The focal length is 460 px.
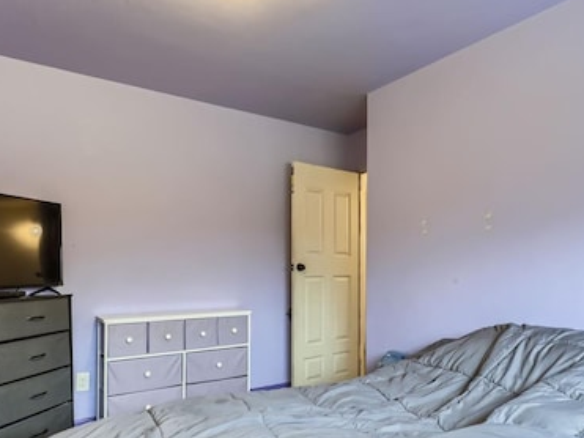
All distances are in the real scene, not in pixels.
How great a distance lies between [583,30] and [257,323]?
304 cm

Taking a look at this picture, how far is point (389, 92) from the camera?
3.17 m

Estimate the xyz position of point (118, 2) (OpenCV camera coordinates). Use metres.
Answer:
(-0.77, -0.99, 2.42)

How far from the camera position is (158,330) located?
3226 mm

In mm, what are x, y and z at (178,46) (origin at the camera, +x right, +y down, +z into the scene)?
(-606, -957, 2852)

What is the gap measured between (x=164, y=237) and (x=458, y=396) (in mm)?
2570

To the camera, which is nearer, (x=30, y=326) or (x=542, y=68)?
(x=542, y=68)

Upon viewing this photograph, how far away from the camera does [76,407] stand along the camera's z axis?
325 cm

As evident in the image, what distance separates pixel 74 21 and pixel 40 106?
0.85 meters

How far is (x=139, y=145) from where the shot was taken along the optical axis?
3.59 metres

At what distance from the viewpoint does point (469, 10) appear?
222cm

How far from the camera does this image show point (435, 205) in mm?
2741

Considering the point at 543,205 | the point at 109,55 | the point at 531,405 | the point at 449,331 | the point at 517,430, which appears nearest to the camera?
the point at 517,430

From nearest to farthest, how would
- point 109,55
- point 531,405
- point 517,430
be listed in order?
point 517,430
point 531,405
point 109,55

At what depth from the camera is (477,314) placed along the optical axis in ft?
7.77

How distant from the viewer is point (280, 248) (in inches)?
160

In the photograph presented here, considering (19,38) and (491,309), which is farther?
(19,38)

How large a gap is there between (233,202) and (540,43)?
2.52 metres

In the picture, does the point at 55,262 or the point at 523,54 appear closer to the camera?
the point at 523,54

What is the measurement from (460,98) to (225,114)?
1973 millimetres

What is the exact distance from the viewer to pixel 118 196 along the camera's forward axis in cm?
349

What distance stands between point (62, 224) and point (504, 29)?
291 centimetres

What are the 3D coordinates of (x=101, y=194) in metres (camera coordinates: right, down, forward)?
(-1.26, -0.15, 3.44)
